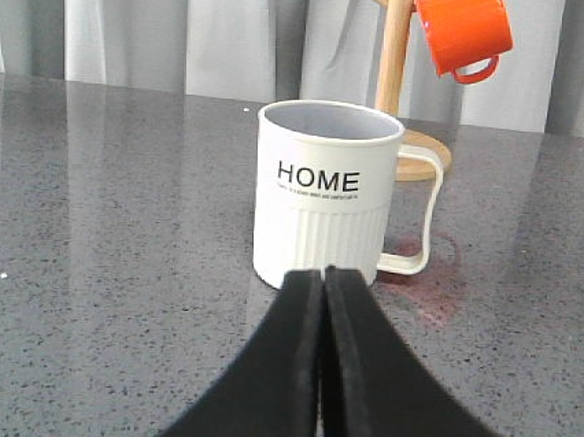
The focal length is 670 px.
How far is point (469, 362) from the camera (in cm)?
34.0
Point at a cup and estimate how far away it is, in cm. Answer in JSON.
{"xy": [466, 26], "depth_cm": 55.8}
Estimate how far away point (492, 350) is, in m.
0.35
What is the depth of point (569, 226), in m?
0.52
